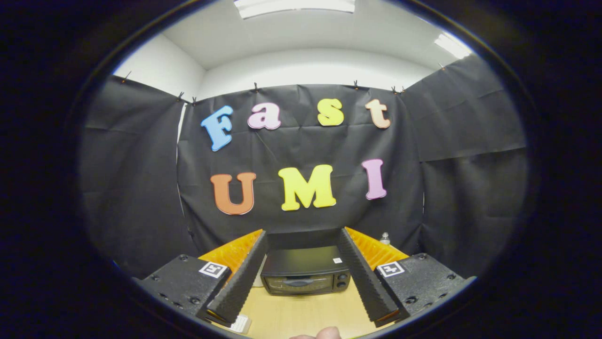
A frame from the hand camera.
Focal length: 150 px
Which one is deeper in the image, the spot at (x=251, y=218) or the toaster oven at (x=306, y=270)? the spot at (x=251, y=218)
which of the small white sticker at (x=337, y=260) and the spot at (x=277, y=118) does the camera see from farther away the spot at (x=277, y=118)
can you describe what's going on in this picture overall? it's a fisheye view with a gripper's two black and orange jaws reaching in from the bottom, on either side of a black toaster oven on a light wooden surface. behind it, black sheeting is hung up with colorful letters on it spelling "fast umi". there's a white wall and ceiling lights above, and a bit of someone's fingers at the bottom edge.
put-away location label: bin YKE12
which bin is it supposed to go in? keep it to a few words bin YKE12
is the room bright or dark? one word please bright
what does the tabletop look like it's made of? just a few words light-colored wood
